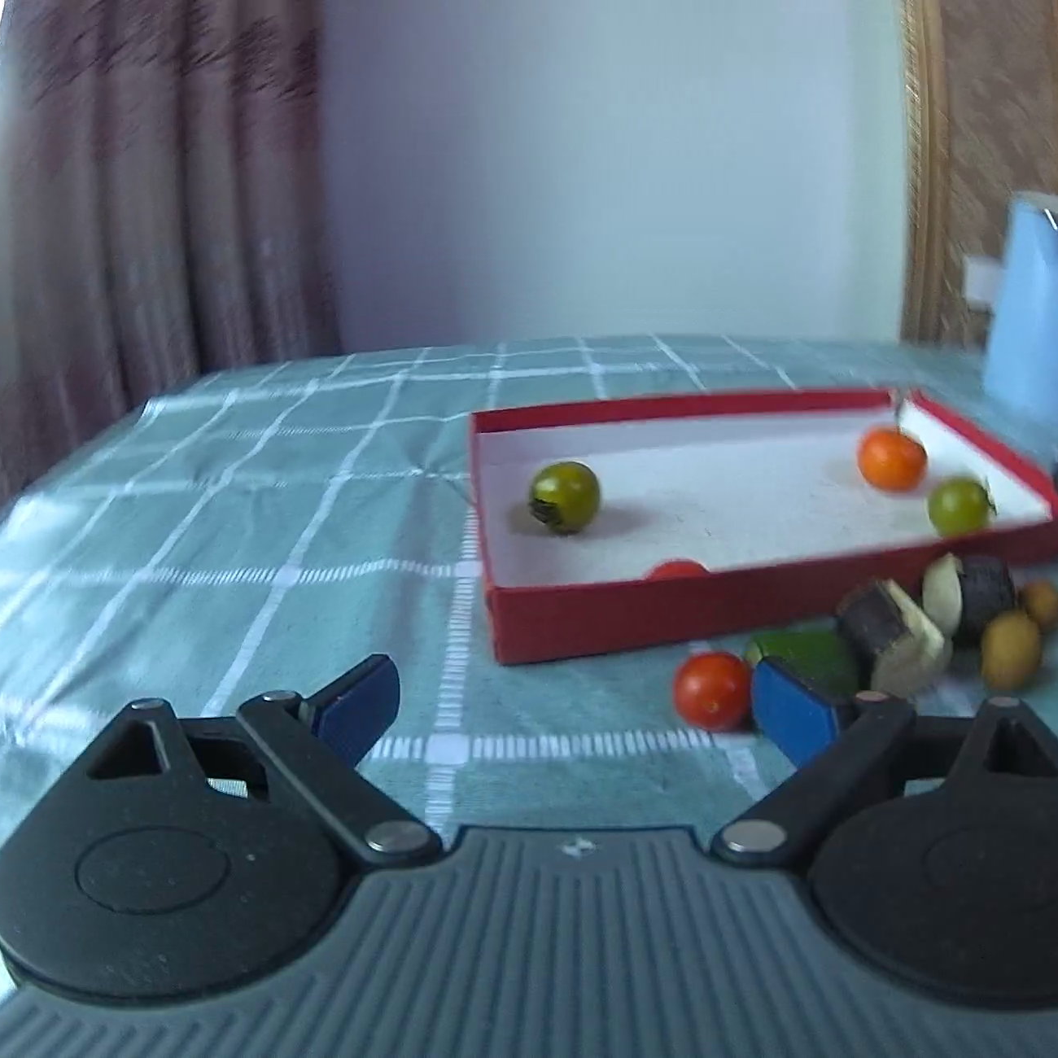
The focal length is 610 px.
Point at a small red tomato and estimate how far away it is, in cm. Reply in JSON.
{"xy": [678, 568], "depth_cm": 22.3}
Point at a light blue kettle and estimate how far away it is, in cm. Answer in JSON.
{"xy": [1047, 314], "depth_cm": 45.4}
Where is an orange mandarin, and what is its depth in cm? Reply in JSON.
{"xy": [892, 458], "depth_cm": 31.5}
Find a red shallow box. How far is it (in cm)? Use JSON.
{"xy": [619, 619], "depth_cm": 20.8}
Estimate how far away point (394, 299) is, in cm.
124.6
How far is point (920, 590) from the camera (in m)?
0.229
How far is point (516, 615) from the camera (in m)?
0.200
